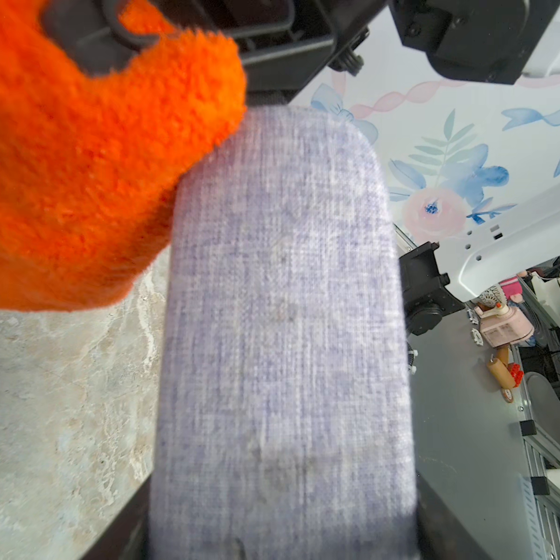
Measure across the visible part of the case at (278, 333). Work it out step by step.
Physical span: about 5.4 cm
Edge pixels: (165, 333), (405, 333)
Span in the image = 405 - 165 = 240 px
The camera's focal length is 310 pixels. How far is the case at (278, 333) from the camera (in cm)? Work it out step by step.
Distance from the camera = focal length * physical span / span in the image = 310 * 5.4 / 240 = 7.0 cm
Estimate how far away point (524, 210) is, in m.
0.34
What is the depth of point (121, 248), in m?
0.08
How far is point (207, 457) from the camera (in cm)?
6.3
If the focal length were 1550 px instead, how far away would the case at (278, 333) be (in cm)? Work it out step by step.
Distance from the camera = focal length * physical span / span in the image = 1550 * 5.4 / 240 = 34.9 cm
